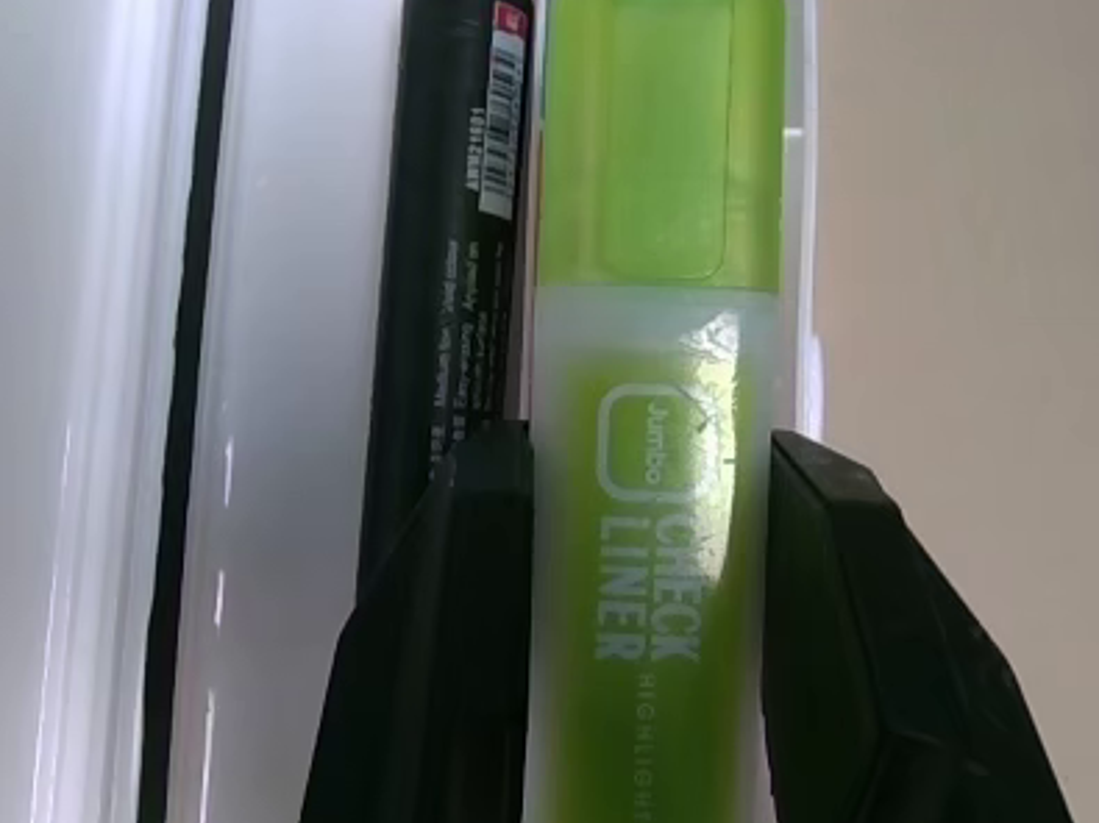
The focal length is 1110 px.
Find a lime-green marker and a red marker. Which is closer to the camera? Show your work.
Lime-green marker: pixel (655, 257), depth ~ 10.6 cm
Red marker: pixel (457, 168), depth ~ 14.5 cm
Compare the depths: 10.6 < 14.5
Answer: lime-green marker
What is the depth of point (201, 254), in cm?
15.6
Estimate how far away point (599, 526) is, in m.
0.104
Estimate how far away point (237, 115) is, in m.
0.159
